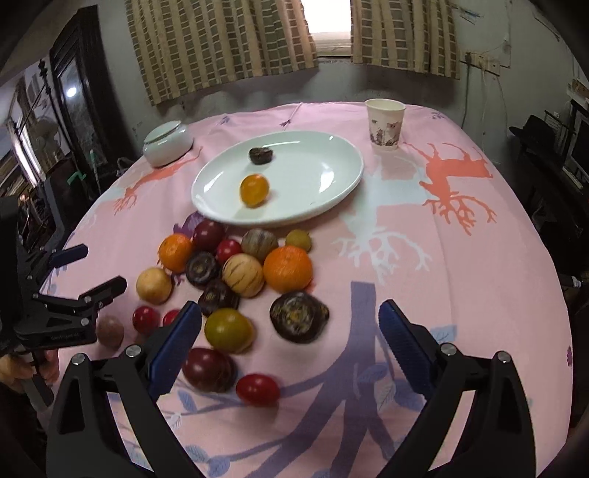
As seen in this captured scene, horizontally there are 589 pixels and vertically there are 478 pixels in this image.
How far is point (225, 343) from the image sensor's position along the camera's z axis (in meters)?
0.160

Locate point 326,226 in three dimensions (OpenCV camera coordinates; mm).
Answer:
(41, -16, 263)

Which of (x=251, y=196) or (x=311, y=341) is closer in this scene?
(x=311, y=341)

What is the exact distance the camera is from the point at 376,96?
84.0 centimetres

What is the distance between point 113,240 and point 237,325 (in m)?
0.326

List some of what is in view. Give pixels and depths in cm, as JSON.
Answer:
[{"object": "dark mangosteen-like fruit", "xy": [299, 317], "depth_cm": 17.2}, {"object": "paper cup", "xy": [385, 124], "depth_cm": 31.7}]

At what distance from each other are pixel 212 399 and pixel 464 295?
249 mm

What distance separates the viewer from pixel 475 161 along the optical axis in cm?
28.3

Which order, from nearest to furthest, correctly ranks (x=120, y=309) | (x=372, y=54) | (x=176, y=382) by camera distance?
(x=176, y=382), (x=120, y=309), (x=372, y=54)

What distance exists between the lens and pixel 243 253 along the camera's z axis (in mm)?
230

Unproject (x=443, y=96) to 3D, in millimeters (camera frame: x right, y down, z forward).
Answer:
(708, -671, 714)

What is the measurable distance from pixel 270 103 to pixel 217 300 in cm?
106.5

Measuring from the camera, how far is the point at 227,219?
0.793 feet

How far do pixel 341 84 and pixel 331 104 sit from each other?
1.515ft

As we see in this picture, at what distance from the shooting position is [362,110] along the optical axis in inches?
19.15

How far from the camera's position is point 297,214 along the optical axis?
0.230m

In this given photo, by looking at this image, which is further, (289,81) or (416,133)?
(289,81)

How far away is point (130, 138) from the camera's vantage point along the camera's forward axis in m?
1.182
